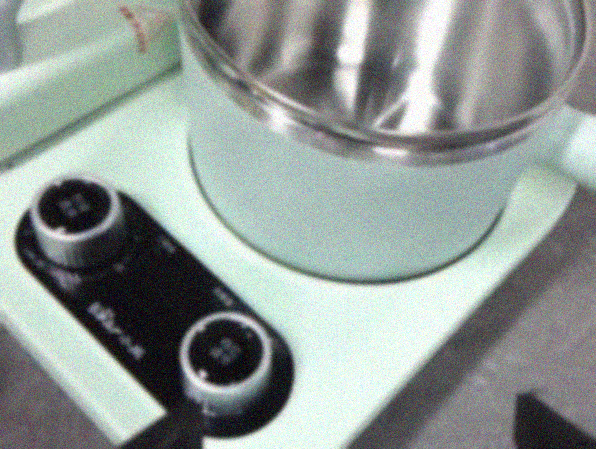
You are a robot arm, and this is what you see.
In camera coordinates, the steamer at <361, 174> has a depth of 0.243 m.
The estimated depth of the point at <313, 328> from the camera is 0.288 m.
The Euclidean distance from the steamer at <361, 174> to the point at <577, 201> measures 0.218 m.
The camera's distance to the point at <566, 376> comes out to 0.344 m.
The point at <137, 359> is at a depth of 0.272 m.
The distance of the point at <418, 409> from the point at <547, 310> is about 0.093 m.
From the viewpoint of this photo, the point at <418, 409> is 0.329 m away.
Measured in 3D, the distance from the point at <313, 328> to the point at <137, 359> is 0.068 m.
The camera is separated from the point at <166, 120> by 0.343 m.
